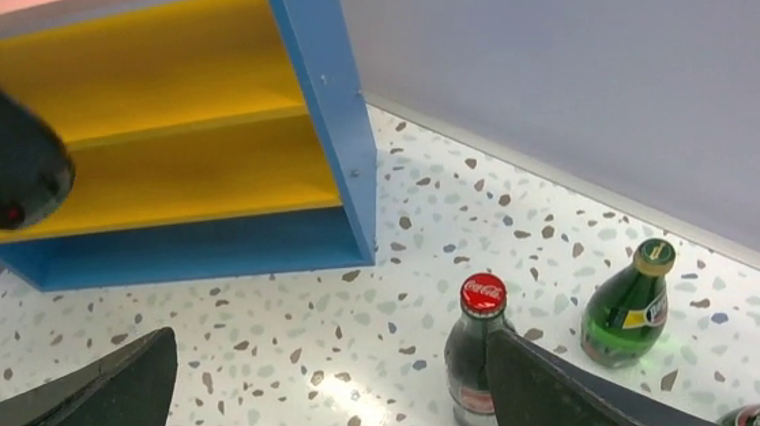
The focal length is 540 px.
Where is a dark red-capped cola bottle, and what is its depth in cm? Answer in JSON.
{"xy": [482, 291], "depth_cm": 32.4}
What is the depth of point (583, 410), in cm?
9.1
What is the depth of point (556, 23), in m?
0.54
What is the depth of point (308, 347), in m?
0.65
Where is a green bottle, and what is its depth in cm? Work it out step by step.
Pixel: (625, 315)
Opposite edges: (608, 280), (661, 330)
Apparent size = sqrt((661 - 608)^2 + (330 - 280)^2) = 73 px
Actual size: about 6.4 cm
Distance = focal length * actual size / apparent size = 540 * 6.4 / 73 = 47.3 cm
